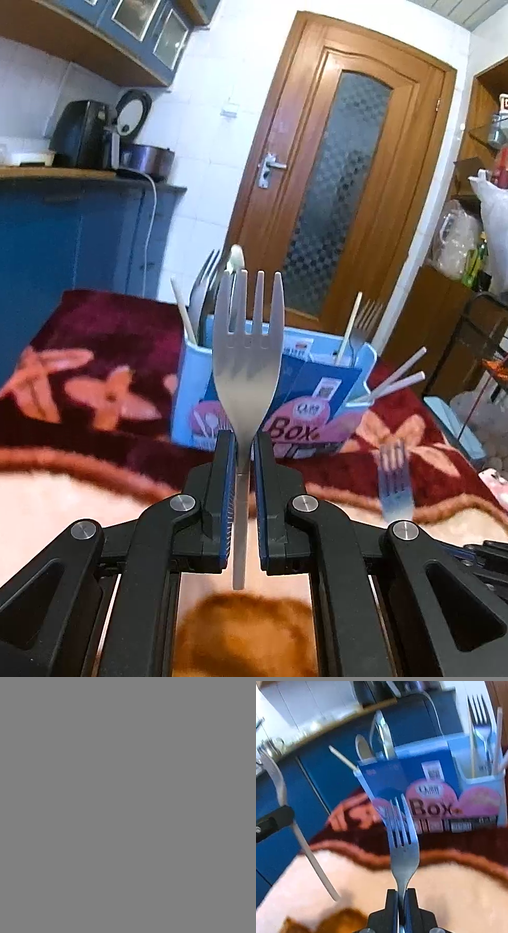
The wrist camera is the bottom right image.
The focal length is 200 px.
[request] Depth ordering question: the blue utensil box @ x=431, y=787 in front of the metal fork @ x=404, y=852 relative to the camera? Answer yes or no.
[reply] no
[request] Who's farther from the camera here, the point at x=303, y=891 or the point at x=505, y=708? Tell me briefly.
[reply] The point at x=505, y=708 is the farther one.
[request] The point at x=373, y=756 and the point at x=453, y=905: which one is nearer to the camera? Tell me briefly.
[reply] The point at x=453, y=905 is nearer the lens.
